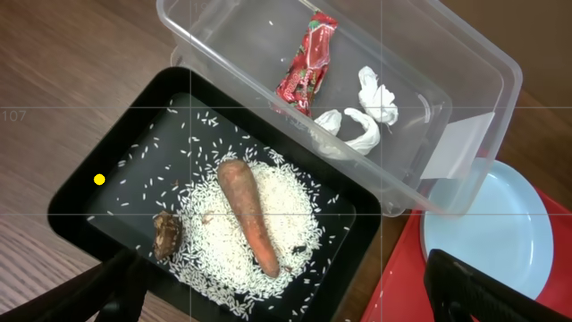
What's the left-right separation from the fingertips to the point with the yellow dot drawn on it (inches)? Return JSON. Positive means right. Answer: {"right_in": -7.3}
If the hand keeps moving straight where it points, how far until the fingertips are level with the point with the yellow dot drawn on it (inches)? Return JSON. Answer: {"result_in": 7.1}
